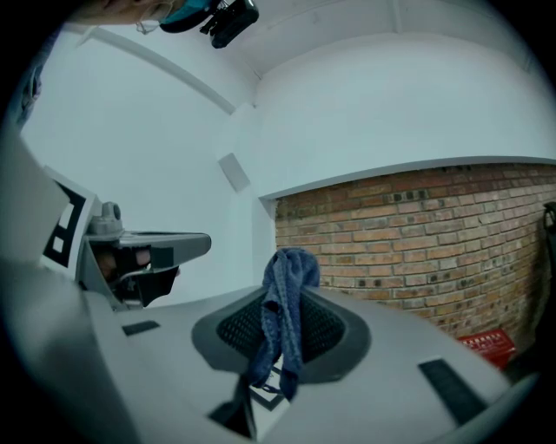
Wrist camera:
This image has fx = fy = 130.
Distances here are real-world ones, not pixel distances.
What is the distance between the point at (342, 133) and the point at (325, 192), measured point to point?
33.3 centimeters.
Would you say the point at (250, 273) lies more than 120 centimeters from where the camera is?
No.
Does the blue cloth appear closer to the camera than the point at (305, 160) in this picture? Not visible? Then just say "not visible".
Yes.
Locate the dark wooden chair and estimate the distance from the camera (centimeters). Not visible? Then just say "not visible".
not visible
